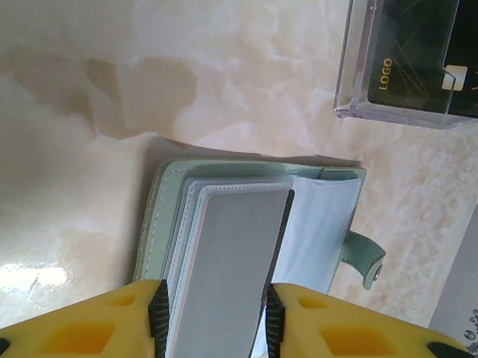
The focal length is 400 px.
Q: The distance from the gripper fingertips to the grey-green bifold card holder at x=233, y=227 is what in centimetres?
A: 5.2
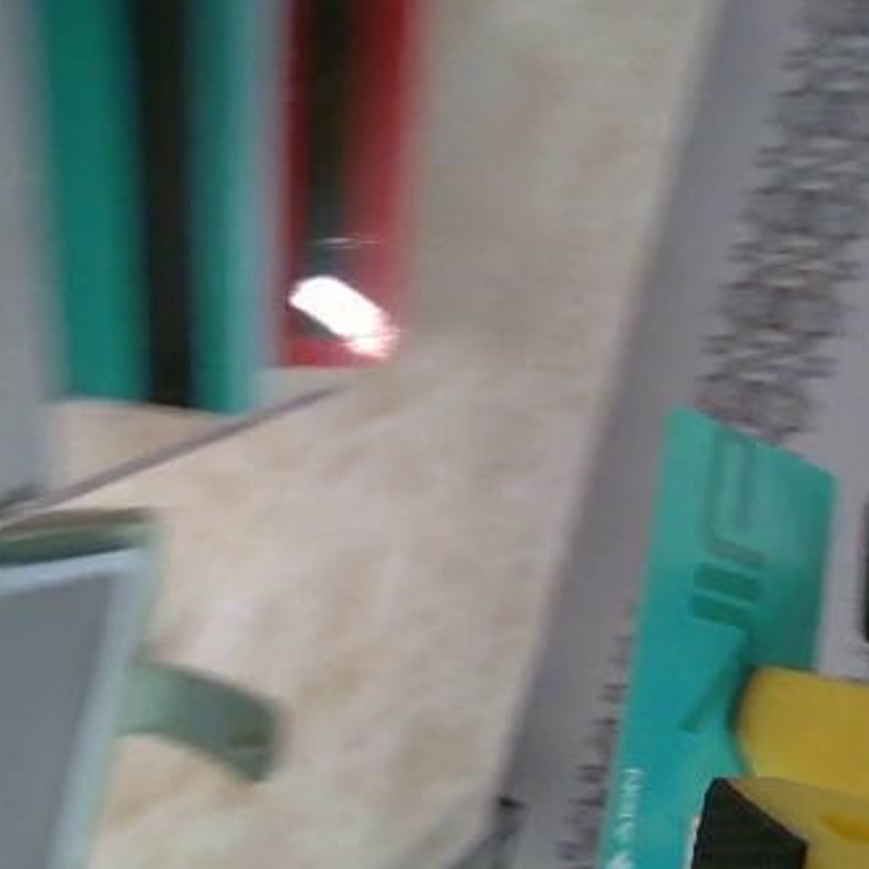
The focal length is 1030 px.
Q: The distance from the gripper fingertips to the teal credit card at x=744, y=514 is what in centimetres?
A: 13.0
